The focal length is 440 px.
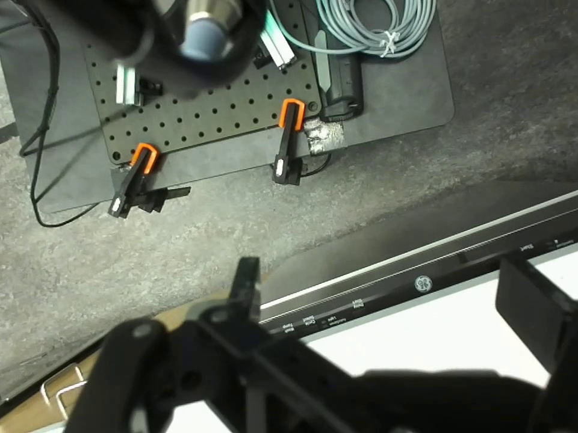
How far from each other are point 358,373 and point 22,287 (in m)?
1.542

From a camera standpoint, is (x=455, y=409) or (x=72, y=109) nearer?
(x=455, y=409)

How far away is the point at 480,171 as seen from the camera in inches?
50.90

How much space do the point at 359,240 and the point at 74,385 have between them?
70.4cm

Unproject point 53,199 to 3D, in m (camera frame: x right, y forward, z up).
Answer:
(-0.347, 0.651, 0.025)

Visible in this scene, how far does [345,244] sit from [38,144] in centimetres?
69.9

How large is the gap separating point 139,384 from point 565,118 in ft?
4.711

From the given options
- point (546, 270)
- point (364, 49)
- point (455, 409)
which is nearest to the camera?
point (455, 409)

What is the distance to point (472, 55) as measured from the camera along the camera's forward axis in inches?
49.39

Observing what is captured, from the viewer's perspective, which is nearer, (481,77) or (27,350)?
(481,77)

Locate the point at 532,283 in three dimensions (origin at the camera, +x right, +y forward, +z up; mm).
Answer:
(74, 135, -21)

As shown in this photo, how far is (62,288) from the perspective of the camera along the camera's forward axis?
159.4 centimetres

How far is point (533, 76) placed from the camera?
123.6cm

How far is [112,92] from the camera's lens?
606 millimetres

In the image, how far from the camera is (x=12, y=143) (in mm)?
1570

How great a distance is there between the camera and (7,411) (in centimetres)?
91.5

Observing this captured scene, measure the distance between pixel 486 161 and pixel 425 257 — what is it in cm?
83.9

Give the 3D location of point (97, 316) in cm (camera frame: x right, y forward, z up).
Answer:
(-68.3, 158.0, -35.7)

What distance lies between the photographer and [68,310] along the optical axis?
1599mm

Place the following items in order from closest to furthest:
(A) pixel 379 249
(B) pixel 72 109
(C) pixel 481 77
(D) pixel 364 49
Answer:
(D) pixel 364 49 < (B) pixel 72 109 < (A) pixel 379 249 < (C) pixel 481 77

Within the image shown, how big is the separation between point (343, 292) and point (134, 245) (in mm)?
1121

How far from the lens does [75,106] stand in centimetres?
62.4

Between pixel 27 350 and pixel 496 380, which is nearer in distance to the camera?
pixel 496 380
